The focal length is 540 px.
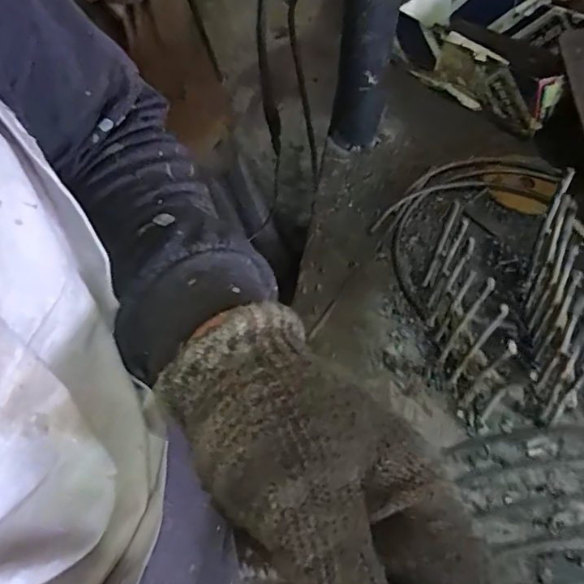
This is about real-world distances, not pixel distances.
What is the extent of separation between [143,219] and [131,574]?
0.160 m

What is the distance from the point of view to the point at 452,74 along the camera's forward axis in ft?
2.059

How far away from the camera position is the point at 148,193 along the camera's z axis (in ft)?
0.928

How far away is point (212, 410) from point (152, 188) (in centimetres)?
14.3

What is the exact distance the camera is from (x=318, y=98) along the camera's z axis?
1184 millimetres

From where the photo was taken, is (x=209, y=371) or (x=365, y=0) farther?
(x=365, y=0)

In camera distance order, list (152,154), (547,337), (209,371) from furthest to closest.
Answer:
(547,337)
(152,154)
(209,371)

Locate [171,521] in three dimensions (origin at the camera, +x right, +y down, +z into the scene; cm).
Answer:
(-6.1, 11.7, 28.4)

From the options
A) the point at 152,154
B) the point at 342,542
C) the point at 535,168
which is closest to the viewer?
the point at 342,542

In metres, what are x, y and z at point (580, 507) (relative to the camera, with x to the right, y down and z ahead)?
(0.196, 0.145, 0.364)

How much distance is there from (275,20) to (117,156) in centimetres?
84.1

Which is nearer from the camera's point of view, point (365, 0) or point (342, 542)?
point (342, 542)

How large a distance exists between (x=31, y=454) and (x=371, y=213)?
1.224 ft

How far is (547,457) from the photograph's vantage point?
0.385 meters

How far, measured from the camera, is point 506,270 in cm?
48.0

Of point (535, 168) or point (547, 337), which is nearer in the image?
point (547, 337)

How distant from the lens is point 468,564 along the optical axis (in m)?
0.169

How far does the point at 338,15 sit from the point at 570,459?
803 millimetres

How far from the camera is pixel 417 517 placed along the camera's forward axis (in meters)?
0.174

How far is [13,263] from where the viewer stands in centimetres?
19.5

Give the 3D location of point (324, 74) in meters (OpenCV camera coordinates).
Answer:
(0.071, -0.468, 1.137)

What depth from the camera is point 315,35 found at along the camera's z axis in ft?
3.541

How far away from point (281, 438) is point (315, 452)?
0.011m
